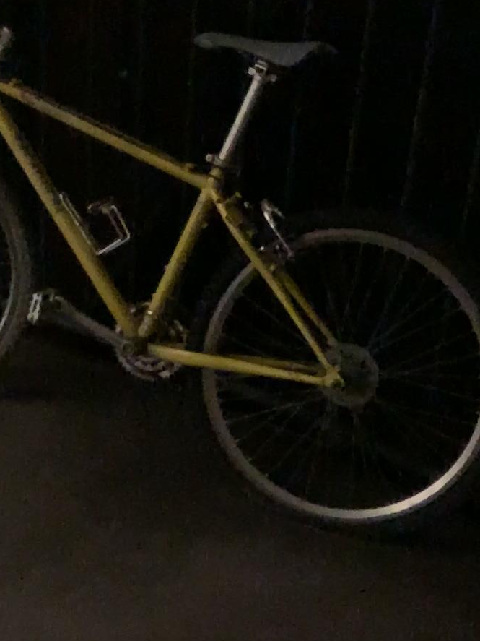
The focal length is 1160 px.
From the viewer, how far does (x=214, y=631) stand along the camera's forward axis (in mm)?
1990

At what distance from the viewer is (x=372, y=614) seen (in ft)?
6.72

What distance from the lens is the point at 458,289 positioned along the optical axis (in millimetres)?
2139

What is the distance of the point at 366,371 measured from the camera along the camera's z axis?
2271 mm

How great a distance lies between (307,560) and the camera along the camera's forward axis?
2.17 meters

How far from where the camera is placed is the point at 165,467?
238cm

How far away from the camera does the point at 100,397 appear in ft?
8.50

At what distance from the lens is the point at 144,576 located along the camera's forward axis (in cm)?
210
